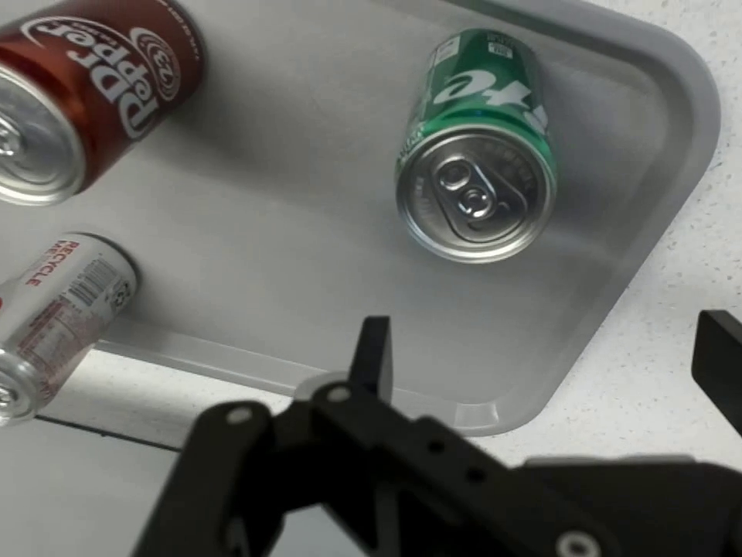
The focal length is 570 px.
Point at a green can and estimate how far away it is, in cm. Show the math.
Pixel: (478, 101)
Endpoints: (403, 146), (549, 146)
Size in pixels = 549 − 403 = 146 px
True size ≈ 4.5 cm
Depth = focal length × true size / size in pixels = 570 × 4.5 / 146 = 17.6 cm
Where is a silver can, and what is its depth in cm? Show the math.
Pixel: (60, 302)
Endpoints: (3, 295), (72, 372)
Size in pixels = √((72 − 3)² + (372 − 295)²) = 103 px
True size ≈ 5.0 cm
Depth = focal length × true size / size in pixels = 570 × 5.0 / 103 = 27.7 cm
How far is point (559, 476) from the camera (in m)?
0.095
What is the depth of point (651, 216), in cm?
29.2
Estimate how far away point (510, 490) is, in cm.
8.2
